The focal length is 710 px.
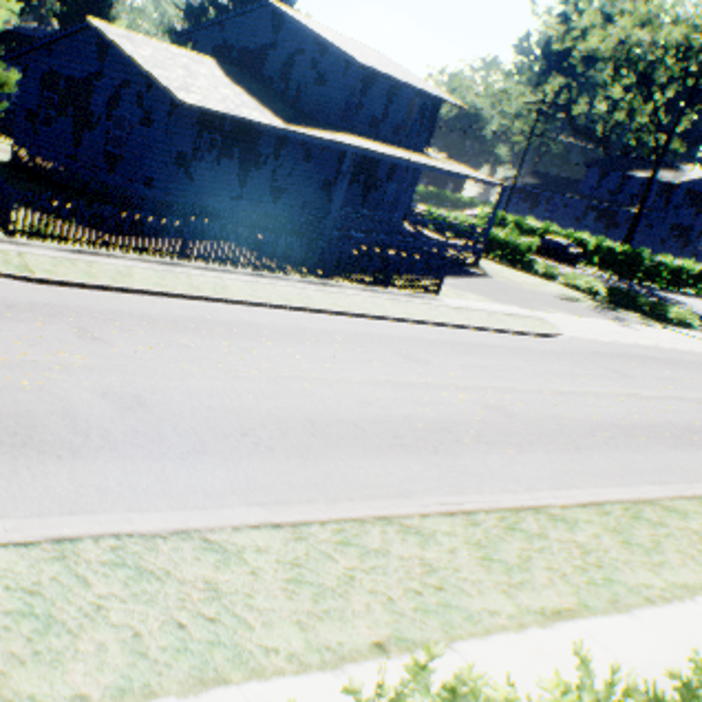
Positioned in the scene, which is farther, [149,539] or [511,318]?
[511,318]

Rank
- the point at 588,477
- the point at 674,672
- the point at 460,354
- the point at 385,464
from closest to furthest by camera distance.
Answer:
1. the point at 674,672
2. the point at 385,464
3. the point at 588,477
4. the point at 460,354

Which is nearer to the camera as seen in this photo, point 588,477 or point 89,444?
point 89,444

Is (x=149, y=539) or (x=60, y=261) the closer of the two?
(x=149, y=539)

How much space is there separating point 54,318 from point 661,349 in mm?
23011

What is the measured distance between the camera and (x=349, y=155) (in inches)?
1059

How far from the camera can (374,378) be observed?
47.3 ft

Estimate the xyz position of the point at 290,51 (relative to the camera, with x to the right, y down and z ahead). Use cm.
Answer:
(-305, -1461, 3392)

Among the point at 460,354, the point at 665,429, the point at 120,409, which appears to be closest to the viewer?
the point at 120,409

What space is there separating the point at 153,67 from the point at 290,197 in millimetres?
9487

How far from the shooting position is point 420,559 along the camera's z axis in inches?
320

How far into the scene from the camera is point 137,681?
507 cm

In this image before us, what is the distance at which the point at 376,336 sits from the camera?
58.7 ft

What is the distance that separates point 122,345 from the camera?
38.8 ft

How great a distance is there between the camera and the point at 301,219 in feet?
109

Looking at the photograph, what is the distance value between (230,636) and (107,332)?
7.72 m

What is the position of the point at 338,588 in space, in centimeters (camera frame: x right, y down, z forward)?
(-17, 229, 706)

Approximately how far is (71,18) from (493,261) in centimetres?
4026

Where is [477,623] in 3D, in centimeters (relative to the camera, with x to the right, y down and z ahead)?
(116, 263, 733)

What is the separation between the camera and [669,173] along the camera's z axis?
77.5m

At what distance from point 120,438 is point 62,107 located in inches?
968

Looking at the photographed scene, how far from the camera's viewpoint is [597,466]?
13.4 metres

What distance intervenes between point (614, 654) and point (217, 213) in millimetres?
27903
